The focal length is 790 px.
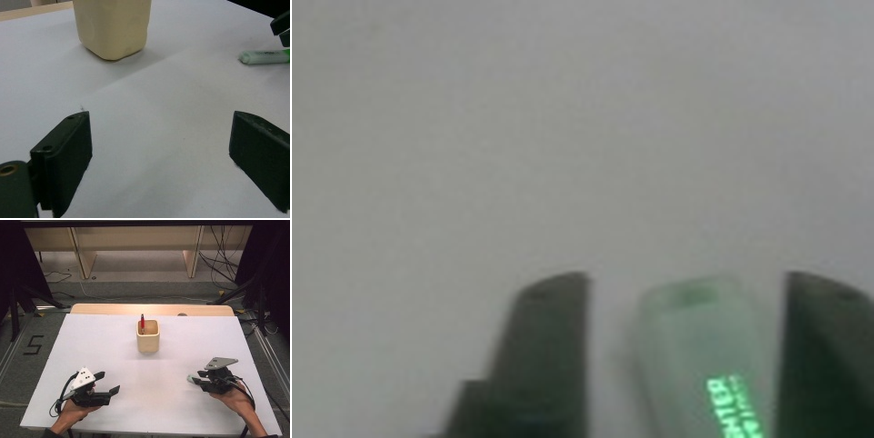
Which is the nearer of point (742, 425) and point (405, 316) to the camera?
point (742, 425)

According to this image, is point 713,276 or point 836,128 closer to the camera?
point 713,276

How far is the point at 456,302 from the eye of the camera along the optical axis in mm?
167

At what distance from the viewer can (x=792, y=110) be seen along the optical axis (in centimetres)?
19.2

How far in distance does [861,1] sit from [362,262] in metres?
0.144

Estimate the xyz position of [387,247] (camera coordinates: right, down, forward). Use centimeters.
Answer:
(-4.2, 0.7, 17.4)

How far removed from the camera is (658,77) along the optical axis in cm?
19.8

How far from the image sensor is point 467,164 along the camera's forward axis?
0.185m

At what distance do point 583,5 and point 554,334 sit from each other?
0.142 metres

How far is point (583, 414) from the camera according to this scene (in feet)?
0.253

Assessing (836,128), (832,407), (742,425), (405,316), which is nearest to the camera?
(832,407)

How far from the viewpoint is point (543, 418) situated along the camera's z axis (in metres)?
0.071

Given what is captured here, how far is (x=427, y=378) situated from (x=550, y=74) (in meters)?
0.082

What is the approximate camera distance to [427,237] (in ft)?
0.575

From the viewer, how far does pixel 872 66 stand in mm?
199

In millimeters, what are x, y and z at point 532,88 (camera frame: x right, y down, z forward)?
(-12, -31, 197)

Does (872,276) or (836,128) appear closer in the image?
(872,276)

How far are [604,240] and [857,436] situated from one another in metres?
0.103

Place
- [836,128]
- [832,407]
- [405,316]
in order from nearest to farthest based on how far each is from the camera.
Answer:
[832,407] < [405,316] < [836,128]

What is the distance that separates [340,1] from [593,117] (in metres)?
0.076

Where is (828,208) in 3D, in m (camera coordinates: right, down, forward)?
(0.056, -0.002, 0.178)

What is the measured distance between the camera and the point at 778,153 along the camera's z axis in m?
0.186

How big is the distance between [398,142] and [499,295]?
0.047 meters
